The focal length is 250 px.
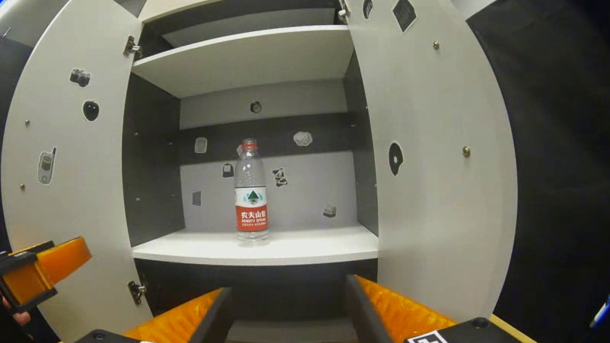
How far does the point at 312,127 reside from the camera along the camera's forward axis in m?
0.767

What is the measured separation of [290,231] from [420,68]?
0.560 meters

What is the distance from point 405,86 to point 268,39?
0.332 m

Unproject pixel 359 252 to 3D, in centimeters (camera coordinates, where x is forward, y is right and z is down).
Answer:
(38.9, 9.6, 15.4)

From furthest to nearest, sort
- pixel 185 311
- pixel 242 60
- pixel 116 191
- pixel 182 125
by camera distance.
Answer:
pixel 182 125
pixel 242 60
pixel 116 191
pixel 185 311

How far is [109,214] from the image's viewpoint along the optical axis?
36.0 cm

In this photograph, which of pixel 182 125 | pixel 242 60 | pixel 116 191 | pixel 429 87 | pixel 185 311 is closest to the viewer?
pixel 185 311

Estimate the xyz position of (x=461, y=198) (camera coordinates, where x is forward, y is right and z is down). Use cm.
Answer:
(16.5, 12.6, 2.3)

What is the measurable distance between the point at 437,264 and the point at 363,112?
412mm

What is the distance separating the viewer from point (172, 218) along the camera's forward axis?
0.650 m

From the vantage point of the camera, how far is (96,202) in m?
0.322

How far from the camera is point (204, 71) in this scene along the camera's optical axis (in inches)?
21.36

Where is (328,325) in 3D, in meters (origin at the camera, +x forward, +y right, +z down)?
(0.478, 0.067, 0.420)

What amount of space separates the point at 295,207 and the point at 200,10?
2.324ft

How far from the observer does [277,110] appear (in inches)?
30.28

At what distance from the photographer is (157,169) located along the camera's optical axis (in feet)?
1.903

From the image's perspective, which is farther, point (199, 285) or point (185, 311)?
point (199, 285)

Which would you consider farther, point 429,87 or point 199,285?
point 199,285

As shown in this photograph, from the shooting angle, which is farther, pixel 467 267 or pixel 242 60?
pixel 242 60

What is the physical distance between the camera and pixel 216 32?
56.8 centimetres

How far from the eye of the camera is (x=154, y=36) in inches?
19.03

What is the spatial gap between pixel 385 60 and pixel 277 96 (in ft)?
1.739

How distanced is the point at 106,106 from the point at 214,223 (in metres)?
0.548
